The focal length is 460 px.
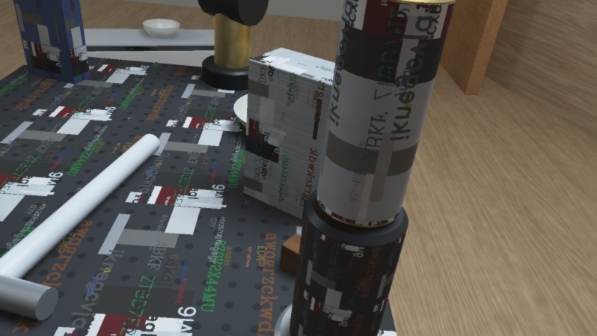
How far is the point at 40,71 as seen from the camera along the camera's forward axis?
80.5cm

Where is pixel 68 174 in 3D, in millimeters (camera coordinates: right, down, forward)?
(-280, 8, 565)

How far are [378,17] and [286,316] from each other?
247mm

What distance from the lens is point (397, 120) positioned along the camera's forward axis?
0.235m

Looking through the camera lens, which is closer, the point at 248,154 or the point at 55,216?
the point at 55,216

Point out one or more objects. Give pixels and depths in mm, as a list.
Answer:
- hammer (40, 242): 430 mm
- can (380, 96): 228 mm
- box (286, 127): 490 mm

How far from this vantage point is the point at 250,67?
0.483 m

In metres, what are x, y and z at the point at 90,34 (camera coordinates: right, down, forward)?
(-0.877, -0.566, 1.964)

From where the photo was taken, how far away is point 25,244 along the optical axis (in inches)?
16.58

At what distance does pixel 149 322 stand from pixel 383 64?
0.299m

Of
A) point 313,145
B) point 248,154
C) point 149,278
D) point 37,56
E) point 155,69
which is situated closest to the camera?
point 149,278

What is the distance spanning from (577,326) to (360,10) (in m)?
1.743

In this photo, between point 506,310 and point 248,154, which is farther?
point 506,310

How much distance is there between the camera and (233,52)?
820 mm

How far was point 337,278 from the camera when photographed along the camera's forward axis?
0.283m

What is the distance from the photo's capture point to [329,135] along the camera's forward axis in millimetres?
258

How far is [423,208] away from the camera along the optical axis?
2.081m

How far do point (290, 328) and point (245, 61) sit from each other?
59.5 cm
